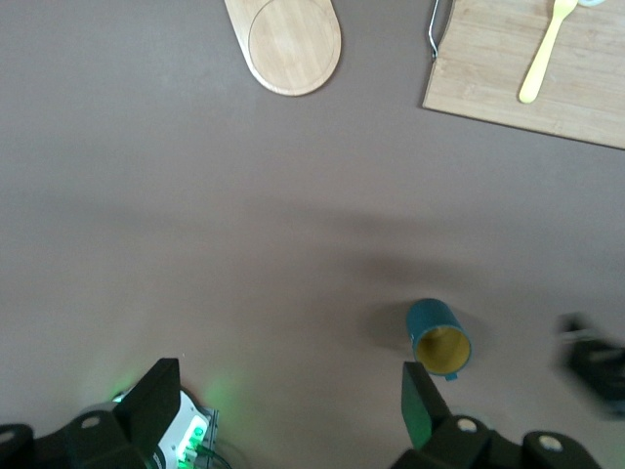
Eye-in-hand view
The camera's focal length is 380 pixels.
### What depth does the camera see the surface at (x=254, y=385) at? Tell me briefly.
Looks like 27.2 inches.

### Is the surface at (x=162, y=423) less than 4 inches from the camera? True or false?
false

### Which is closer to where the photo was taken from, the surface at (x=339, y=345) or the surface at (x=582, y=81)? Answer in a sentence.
The surface at (x=582, y=81) is nearer the lens.

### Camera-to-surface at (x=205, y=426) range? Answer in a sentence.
The surface at (x=205, y=426) sits about 27.9 inches away.

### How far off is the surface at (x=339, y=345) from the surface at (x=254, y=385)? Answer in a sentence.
It comes to 7.0 inches.

